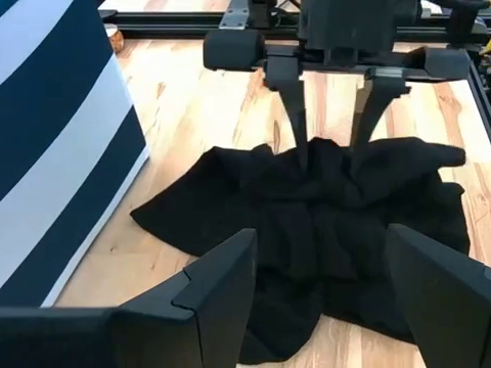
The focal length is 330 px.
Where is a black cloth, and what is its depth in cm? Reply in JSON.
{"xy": [321, 213], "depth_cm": 37.9}
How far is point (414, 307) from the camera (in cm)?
8.7
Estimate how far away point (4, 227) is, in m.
0.258
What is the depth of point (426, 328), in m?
0.081
